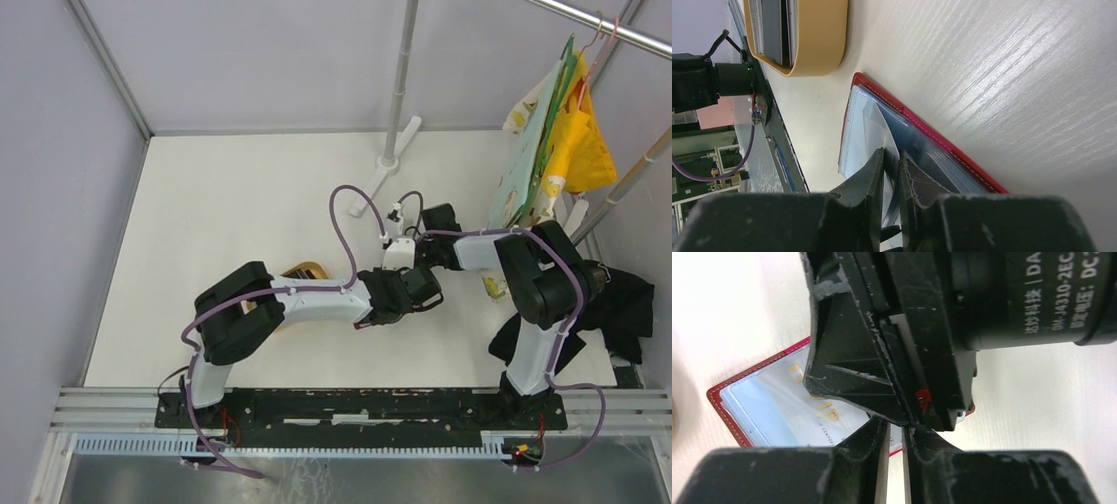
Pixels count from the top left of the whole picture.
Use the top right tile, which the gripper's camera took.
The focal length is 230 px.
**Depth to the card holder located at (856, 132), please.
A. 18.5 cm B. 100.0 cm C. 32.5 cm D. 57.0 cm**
A

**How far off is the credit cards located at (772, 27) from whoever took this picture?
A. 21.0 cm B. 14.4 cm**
A

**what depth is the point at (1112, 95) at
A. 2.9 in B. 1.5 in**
A

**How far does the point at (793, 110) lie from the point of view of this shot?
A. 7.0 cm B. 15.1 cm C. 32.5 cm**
C

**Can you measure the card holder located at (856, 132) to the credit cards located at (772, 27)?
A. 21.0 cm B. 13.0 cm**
B

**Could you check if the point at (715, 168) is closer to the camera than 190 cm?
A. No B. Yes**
A

